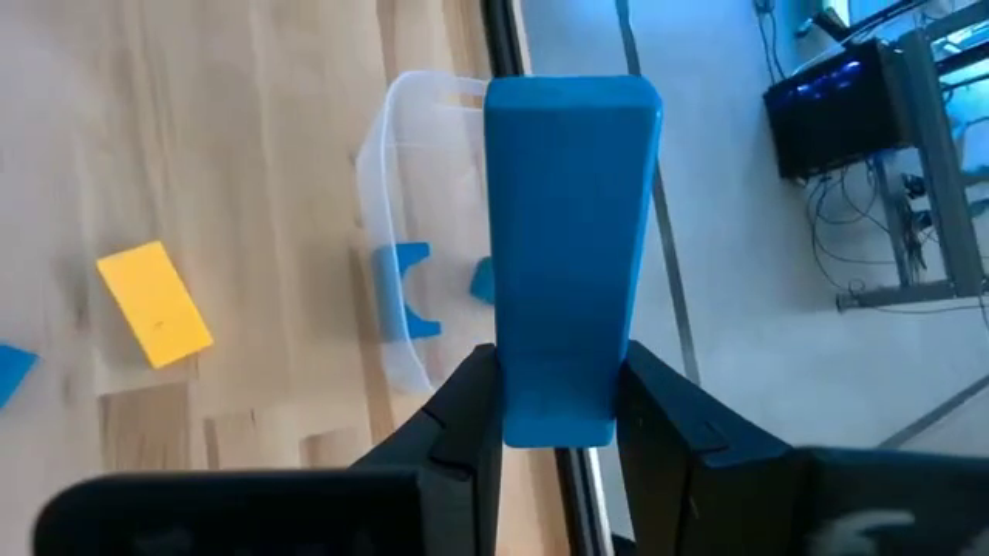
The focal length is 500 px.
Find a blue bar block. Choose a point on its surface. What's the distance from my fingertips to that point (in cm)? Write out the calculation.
Where the fingertips would meet: at (553, 365), depth ≈ 10.9 cm
Blue bar block: at (572, 125), depth ≈ 7.1 cm
Forward = object depth − fingertip depth = 7.1 − 10.9 = -3.8 cm
Right of the fingertips ≈ -0.1 cm
Down from the fingertips ≈ -4.0 cm
Total distance = √(forward² + right² + down²) = √((-3.8)² + (-0.1)² + (-4.0)²) = 5.5 cm
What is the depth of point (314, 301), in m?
0.312
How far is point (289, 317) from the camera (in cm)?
30.3
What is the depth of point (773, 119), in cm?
243.3
